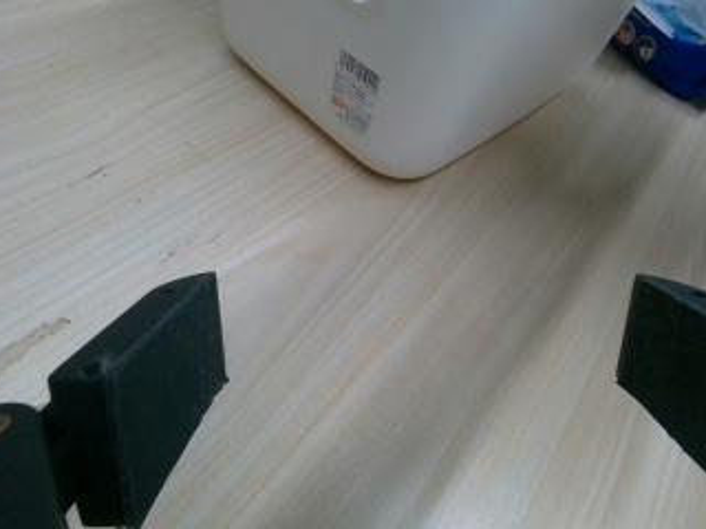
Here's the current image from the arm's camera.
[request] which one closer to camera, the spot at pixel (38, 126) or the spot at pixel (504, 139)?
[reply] spot at pixel (38, 126)
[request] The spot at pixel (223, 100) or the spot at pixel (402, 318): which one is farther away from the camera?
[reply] spot at pixel (223, 100)
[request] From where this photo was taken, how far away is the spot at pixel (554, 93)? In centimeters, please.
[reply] 33.6
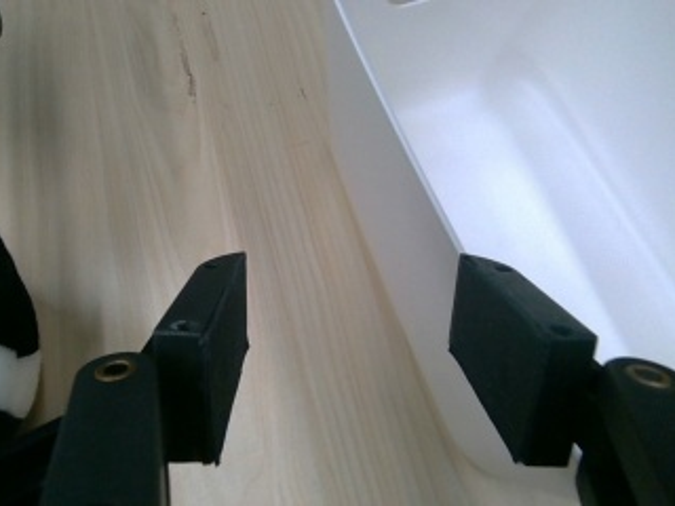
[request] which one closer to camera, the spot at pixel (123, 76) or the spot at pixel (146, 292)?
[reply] spot at pixel (146, 292)
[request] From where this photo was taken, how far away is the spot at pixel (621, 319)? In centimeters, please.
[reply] 28.3
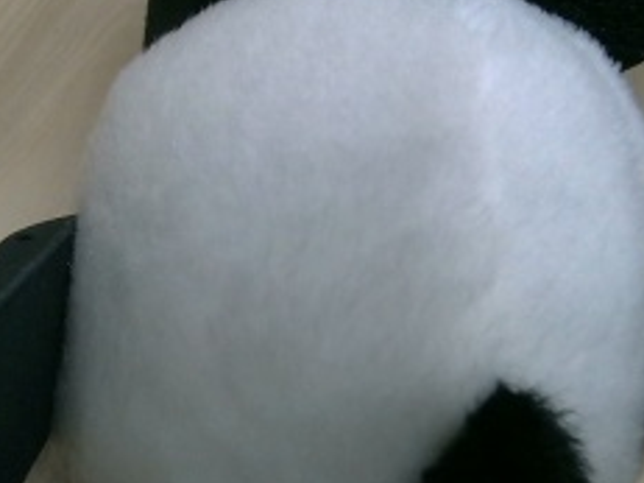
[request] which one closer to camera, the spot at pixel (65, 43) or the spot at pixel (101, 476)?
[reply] spot at pixel (101, 476)
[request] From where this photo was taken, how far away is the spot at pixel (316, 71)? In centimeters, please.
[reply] 6.9
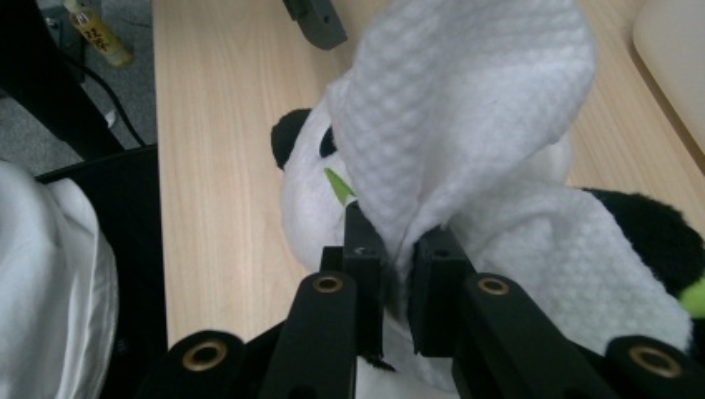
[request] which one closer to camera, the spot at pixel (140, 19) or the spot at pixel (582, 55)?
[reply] spot at pixel (582, 55)
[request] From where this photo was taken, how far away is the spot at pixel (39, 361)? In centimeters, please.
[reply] 24.4
